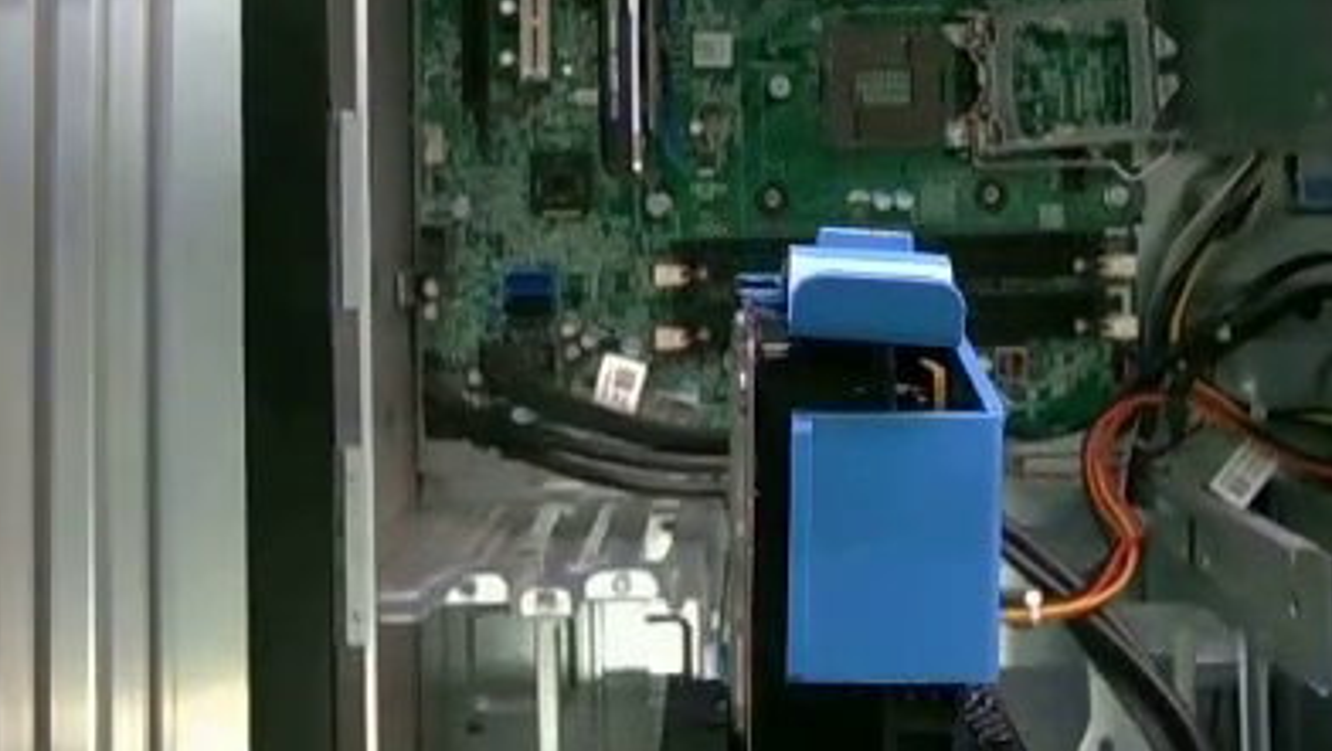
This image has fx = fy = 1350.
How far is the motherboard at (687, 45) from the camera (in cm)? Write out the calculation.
Actual size ~ 24.7 cm
Endpoints: (420, 31), (1160, 72)
Size in pixels = sqrt((1160 - 420)**2 + (72 - 31)**2) = 741 px
Distance from the camera = focal length * actual size / size in pixels = 1350 * 24.7 / 741 = 45.0 cm
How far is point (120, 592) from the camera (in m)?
0.463
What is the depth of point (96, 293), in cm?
46.5
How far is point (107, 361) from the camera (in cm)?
46.5
